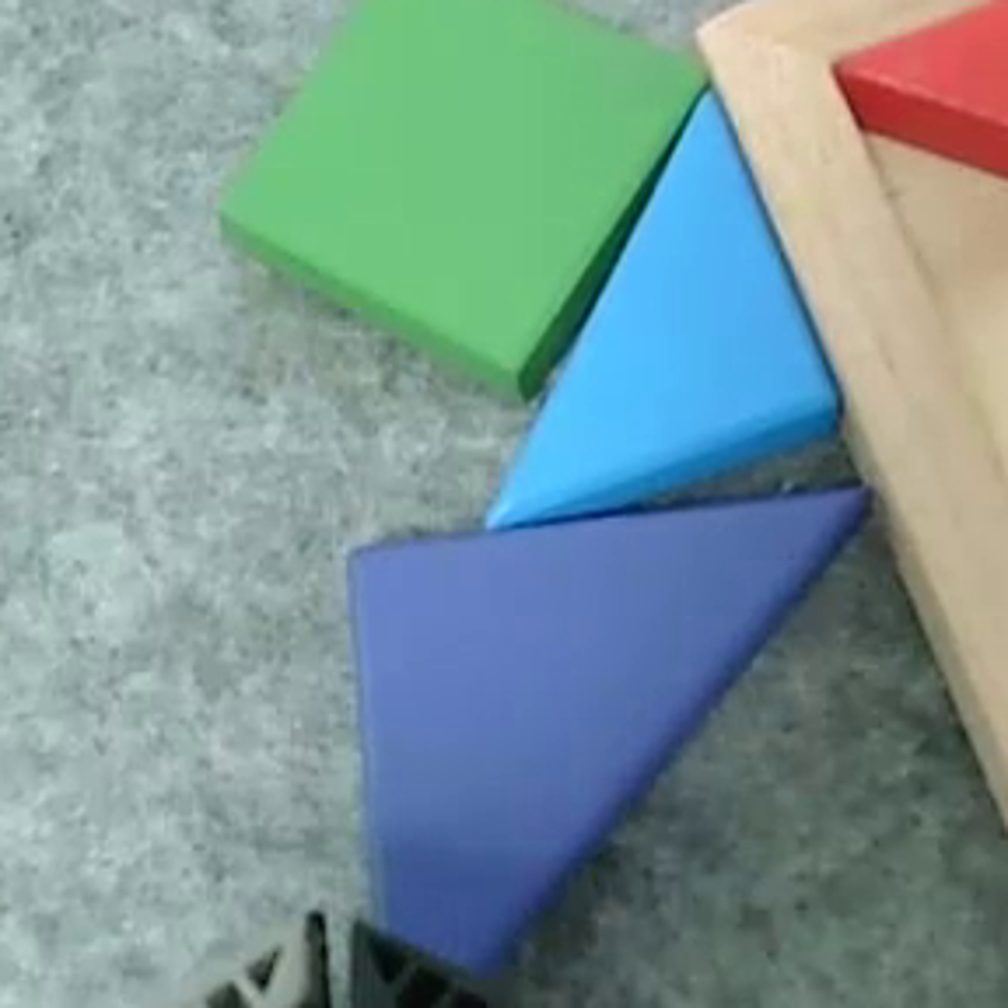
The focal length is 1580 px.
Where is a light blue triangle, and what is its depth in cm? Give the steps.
Position in the image: (698, 376)
Opposite edges: (596, 308), (830, 427)
Size in the image = sqrt((830 - 596)**2 + (427 - 308)**2) = 263 px
Physical size ~ 2.4 cm
Depth = focal length * physical size / size in the image = 1580 * 2.4 / 263 = 14.4 cm
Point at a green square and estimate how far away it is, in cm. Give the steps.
Position in the image: (449, 183)
Opposite edges: (313, 70), (617, 236)
Size in the image = sqrt((617 - 313)**2 + (236 - 70)**2) = 346 px
Physical size ~ 3.5 cm
Depth = focal length * physical size / size in the image = 1580 * 3.5 / 346 = 16.0 cm
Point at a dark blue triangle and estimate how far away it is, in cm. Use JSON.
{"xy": [540, 666], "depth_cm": 13.9}
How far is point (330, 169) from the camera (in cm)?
15.2
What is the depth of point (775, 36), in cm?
15.0
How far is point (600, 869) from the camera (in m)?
0.14
